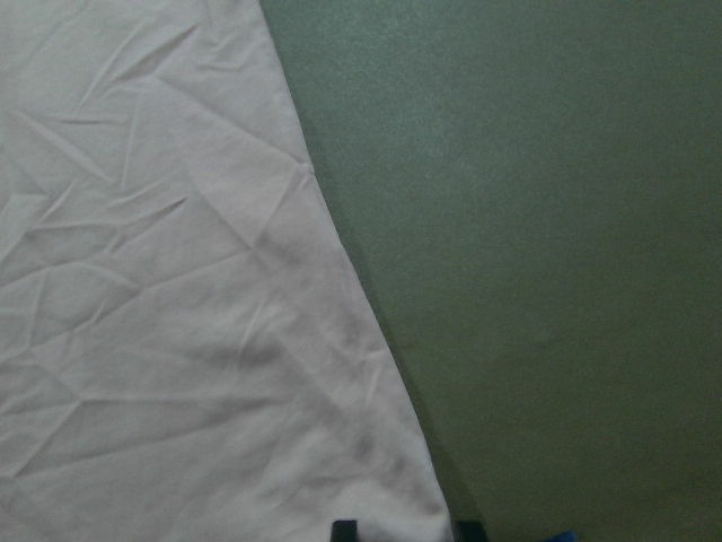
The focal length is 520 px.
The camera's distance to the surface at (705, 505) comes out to 15.3 cm.
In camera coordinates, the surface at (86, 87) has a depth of 21.0 cm.
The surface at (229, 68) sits 20.6 cm from the camera.
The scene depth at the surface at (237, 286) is 18.3 cm.
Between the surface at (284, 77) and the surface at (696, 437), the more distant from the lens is the surface at (284, 77).
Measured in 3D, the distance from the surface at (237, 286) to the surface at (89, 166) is 7.8 cm.
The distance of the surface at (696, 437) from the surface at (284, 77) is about 18.8 cm.
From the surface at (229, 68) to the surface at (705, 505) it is 22.1 cm.
